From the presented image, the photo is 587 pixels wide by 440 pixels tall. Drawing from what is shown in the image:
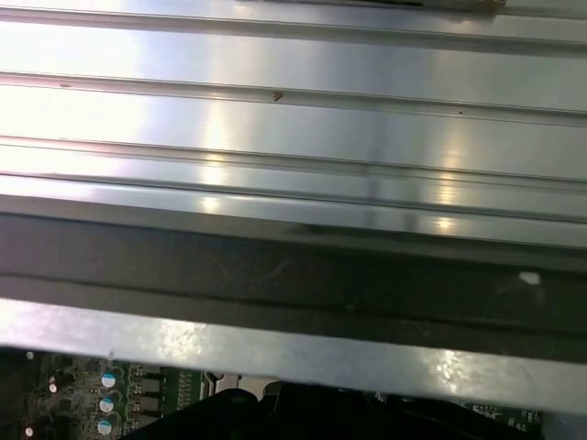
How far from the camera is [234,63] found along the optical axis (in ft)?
0.73

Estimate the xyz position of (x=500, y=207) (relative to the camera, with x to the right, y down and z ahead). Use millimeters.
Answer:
(127, -10, 221)

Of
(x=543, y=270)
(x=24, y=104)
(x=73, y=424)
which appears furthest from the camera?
(x=24, y=104)

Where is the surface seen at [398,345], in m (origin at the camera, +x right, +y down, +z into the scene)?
(0.014, 0.016, 0.048)

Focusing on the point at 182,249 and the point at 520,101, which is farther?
the point at 520,101

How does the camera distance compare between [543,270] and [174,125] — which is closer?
[543,270]

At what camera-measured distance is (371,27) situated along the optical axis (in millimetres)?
218

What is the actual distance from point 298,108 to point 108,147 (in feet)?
0.41

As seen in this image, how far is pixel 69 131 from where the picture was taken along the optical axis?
0.23 m

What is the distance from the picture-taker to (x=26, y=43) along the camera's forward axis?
22.9 cm

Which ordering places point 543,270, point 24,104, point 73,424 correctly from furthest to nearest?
point 24,104, point 73,424, point 543,270

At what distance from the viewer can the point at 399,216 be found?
0.734 feet

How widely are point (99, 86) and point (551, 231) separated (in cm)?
29.7

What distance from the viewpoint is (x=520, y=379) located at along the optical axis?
4.7cm

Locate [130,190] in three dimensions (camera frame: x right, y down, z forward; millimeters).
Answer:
(-104, -22, 231)

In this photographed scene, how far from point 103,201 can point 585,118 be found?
30.1 cm

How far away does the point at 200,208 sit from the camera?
0.23 metres

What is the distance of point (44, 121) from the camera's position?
0.23 metres

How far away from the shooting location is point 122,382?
0.21 meters

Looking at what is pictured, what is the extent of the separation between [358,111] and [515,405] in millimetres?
198

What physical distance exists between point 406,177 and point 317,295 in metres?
0.19

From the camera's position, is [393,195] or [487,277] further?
[393,195]
